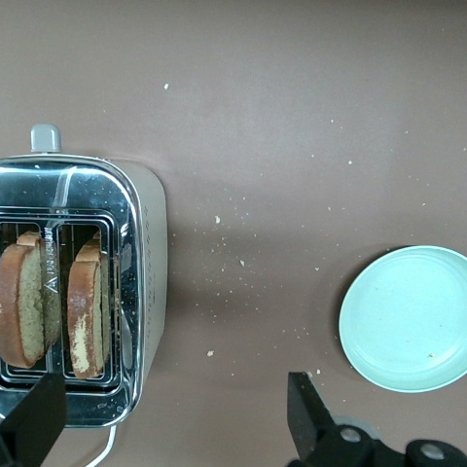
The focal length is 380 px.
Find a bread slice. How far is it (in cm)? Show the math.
Location: (17, 302)
Opposite edges: (15, 244), (21, 367)
Span in pixels = √((21 − 15)² + (367 − 244)²) = 123 px
Physical span ≈ 9.7 cm
Distance from the camera = focal length × physical span / span in pixels = 380 × 9.7 / 123 = 30.0 cm
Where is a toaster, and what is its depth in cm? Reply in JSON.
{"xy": [48, 192], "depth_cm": 30.4}
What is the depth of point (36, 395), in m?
0.129
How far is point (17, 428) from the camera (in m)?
0.113
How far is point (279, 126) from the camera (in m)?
0.467
